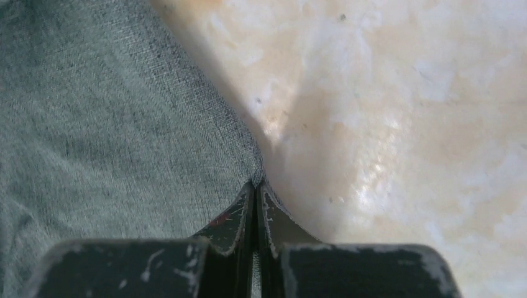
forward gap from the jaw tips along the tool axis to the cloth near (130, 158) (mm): 21
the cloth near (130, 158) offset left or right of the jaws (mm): 77 to the left
